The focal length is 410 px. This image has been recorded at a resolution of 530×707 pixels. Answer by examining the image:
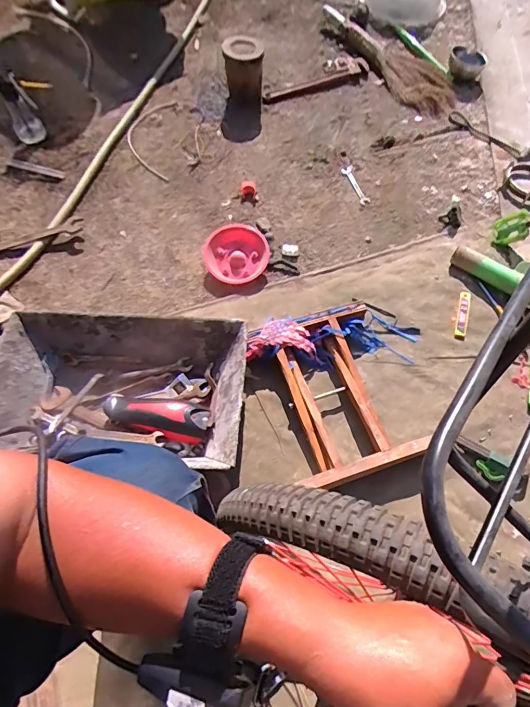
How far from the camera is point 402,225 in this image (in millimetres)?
1142

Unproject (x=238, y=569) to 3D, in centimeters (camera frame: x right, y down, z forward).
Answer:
(-1.6, 13.5, 24.1)

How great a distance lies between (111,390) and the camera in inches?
36.41

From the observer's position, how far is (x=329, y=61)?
4.421 ft

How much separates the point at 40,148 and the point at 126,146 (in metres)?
0.301

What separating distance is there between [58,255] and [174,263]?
0.324 meters

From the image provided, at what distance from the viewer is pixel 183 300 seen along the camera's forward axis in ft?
3.483

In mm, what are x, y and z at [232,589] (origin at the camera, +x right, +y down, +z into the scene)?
(-20, 142, 231)

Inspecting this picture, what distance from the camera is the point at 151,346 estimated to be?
0.924 metres

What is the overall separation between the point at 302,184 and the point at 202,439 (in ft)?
2.544

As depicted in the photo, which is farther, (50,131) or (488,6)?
(488,6)

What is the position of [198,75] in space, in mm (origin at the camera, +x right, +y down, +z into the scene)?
(-191, -815, 1354)

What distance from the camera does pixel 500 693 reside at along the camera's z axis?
208 millimetres

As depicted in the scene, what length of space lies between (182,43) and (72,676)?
1592 mm

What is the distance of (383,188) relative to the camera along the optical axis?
1182mm

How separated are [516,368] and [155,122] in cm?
121.3

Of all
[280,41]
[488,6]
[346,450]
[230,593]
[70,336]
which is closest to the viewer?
[230,593]

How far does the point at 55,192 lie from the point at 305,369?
3.239 feet

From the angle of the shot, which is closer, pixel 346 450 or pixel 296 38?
pixel 346 450

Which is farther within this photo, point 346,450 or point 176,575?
point 346,450

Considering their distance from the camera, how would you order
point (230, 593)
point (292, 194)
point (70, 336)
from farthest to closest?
point (292, 194) → point (70, 336) → point (230, 593)

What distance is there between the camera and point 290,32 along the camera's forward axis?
139.7 centimetres

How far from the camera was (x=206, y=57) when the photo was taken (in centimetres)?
138.7
